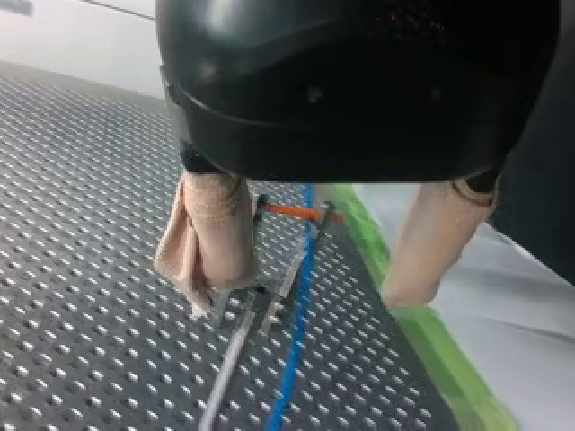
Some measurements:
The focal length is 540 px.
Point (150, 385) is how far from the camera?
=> 32.2 cm
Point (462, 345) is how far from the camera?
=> 47.0 cm
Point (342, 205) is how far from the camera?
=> 66.1 cm
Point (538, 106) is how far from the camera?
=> 80.5 cm
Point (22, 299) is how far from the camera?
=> 35.3 cm
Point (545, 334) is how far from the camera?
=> 54.5 cm
